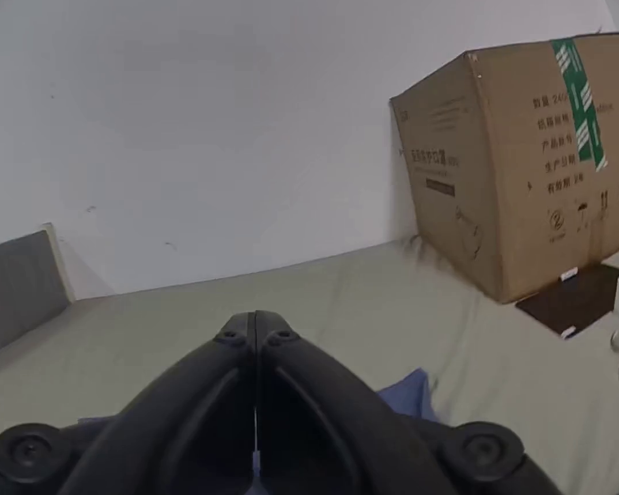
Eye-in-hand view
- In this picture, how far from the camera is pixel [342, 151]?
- 43.9 inches or so.
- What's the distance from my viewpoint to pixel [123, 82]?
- 40.0 inches, roughly.
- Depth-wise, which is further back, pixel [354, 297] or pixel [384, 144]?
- My answer is pixel [384, 144].
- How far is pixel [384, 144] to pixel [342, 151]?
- It comes to 6.1 inches.
